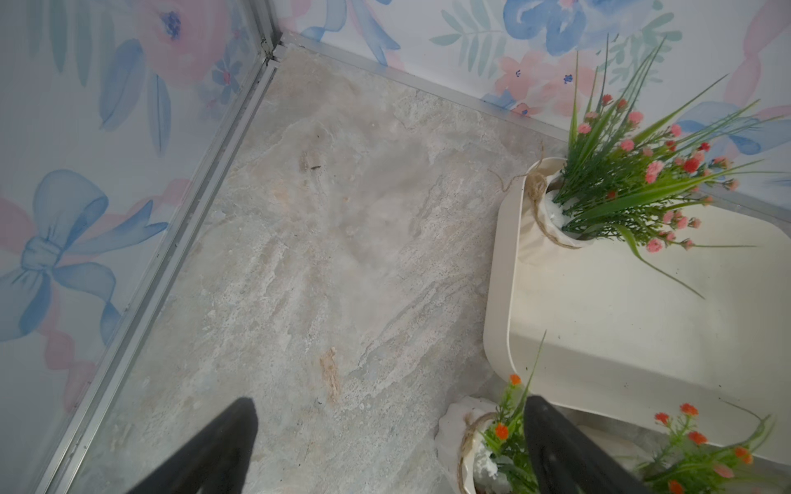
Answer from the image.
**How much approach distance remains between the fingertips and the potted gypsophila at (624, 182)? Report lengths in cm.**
Roughly 18.9 cm ahead of the tips.

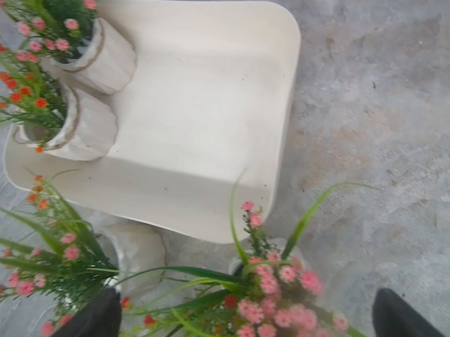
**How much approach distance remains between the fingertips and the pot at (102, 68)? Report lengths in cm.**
Roughly 30.7 cm ahead of the tips.

